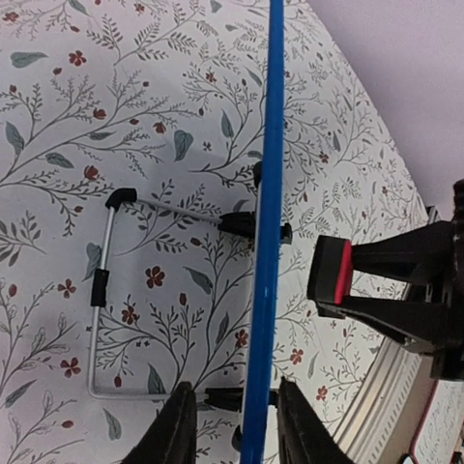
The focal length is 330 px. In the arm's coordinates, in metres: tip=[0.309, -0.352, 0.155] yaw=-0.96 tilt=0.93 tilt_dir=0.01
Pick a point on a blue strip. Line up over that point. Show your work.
Blue strip: at (271, 207)
Where the gripper would land: (107, 348)
Offset right in the picture: about -0.005 m (measured in the arm's xy plane; from this camera angle, the point appears right of the landing spot)
Offset up in the picture: about 0.054 m
Picture right, in the arm's axes = (cos(yaw), sin(yaw)) = (cos(-0.96), sin(-0.96)) = (0.574, -0.819)
Picture up, in the arm's axes = (-sin(yaw), cos(yaw)) = (0.819, 0.574)
Move = offset right * picture right + offset up * picture up = -0.005 * (0.574, -0.819) + 0.054 * (0.819, 0.574) = (0.041, 0.035) m
Target = tip + move = (0.309, -0.352) + (0.041, 0.035) = (0.350, -0.317) m
Length of the move = sqrt(0.041^2 + 0.035^2) = 0.054 m
Already lined up (within 0.02 m)? 0.054 >= 0.02, so no
